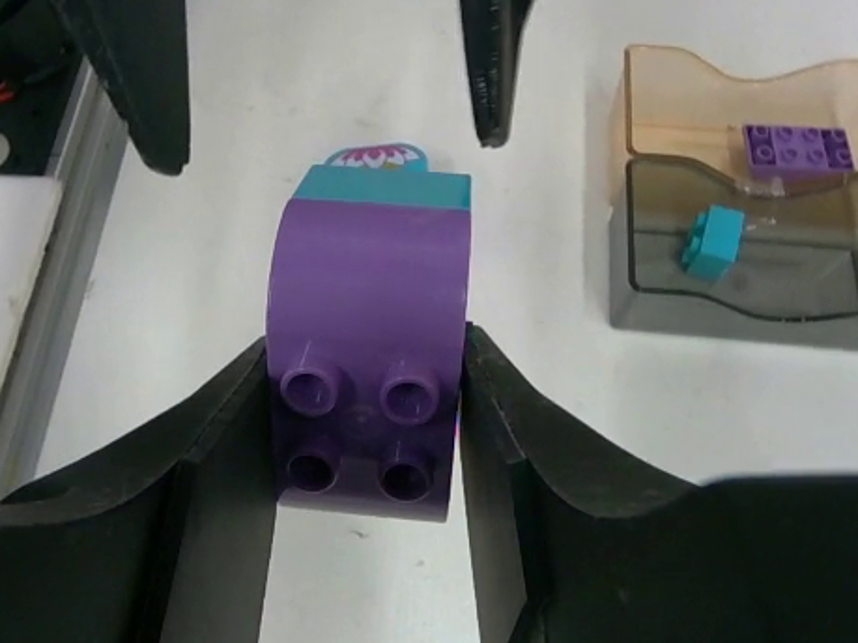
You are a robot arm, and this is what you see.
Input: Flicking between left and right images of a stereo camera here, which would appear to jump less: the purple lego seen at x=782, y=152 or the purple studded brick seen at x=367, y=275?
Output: The purple lego.
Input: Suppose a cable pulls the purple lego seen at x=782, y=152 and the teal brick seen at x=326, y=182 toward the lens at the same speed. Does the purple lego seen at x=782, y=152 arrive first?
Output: No.
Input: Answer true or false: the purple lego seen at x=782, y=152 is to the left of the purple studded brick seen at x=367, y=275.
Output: False.
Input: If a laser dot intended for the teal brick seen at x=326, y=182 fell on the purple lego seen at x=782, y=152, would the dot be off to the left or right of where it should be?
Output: Right.
